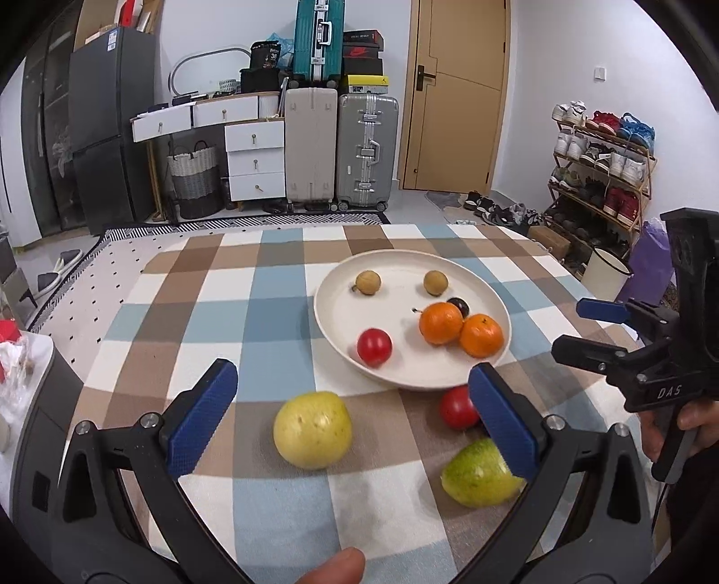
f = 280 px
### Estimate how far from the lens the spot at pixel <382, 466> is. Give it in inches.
Approximately 7.3 inches

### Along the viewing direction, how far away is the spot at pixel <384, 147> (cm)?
Approximately 160.3 centimeters

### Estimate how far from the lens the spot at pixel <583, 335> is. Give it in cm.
Approximately 30.7 centimeters

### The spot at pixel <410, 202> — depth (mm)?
Approximately 2096 millimeters

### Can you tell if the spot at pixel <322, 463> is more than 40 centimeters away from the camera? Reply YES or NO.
NO

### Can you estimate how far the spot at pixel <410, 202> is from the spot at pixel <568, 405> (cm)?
Approximately 204.1 centimeters

